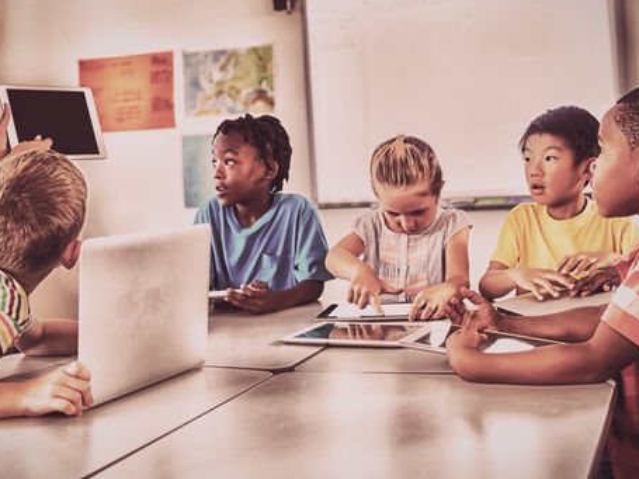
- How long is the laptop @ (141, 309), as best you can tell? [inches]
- I make the laptop @ (141, 309) about 13.0 inches.
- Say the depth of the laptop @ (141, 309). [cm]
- Depth: 157.6 centimeters.
